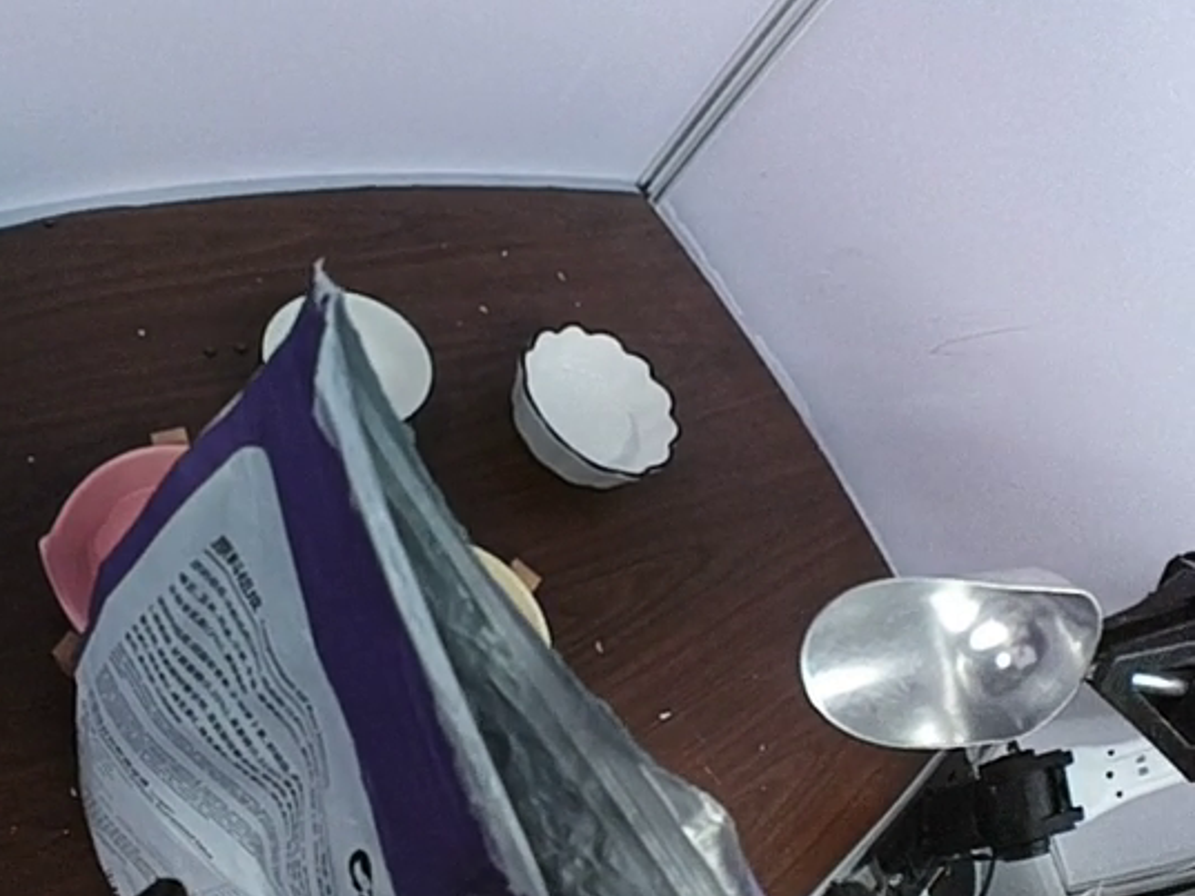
Would a 0.2 metres slot accommodate the white scalloped bowl near (595, 419) widthwise? Yes or no?
yes
The white scalloped bowl near (595, 419) — depth (m)?
Roughly 0.590 metres.
Looking at this photo, what's the depth of the pink bowl near (105, 503) (m)?
The pink bowl near (105, 503) sits about 0.368 metres away.
